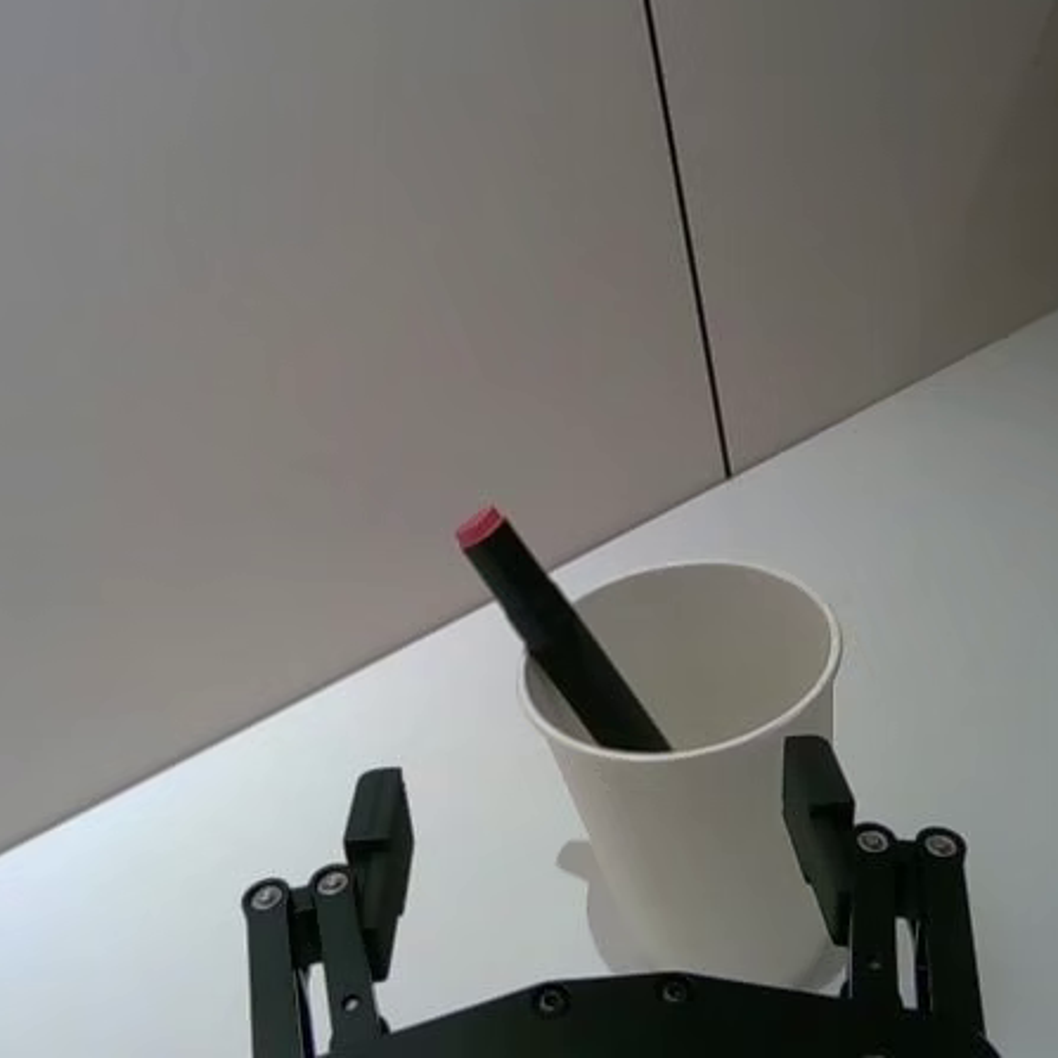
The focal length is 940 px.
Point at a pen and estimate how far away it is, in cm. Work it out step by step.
Location: (559, 640)
Edges: (531, 662), (582, 623)
Span in pixels = sqrt((582 - 531)^2 + (662 - 623)^2) = 64 px
Physical span ≈ 1.7 cm
Depth = focal length * physical span / span in pixels = 940 * 1.7 / 64 = 25.0 cm
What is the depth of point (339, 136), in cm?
40.7
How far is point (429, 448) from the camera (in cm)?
47.2
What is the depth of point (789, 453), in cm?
58.5
